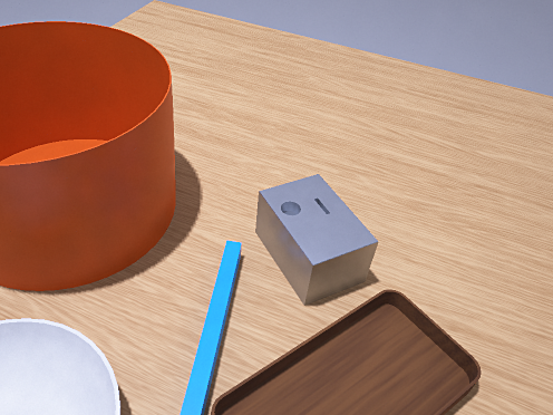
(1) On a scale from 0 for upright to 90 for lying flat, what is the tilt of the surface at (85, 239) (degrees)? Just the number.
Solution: 2
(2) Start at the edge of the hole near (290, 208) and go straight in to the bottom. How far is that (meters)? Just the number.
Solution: 0.013
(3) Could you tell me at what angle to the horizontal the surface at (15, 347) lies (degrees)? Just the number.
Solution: 52
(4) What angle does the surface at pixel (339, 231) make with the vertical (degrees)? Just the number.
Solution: 90
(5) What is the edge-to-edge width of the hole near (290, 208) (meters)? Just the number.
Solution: 0.020
